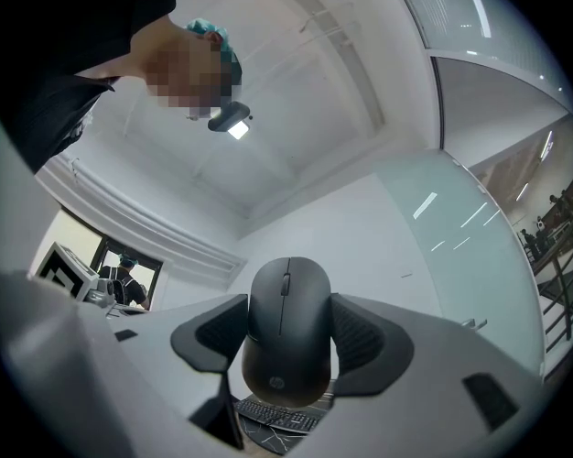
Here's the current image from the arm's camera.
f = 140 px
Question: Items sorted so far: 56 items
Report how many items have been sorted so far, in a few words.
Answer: 56 items

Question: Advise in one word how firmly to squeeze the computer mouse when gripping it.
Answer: Gently

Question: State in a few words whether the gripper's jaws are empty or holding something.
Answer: Holding something

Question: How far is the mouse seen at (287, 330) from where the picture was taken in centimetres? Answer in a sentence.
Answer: The camera is separated from the mouse seen at (287, 330) by 8 cm.

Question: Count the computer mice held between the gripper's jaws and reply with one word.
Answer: One

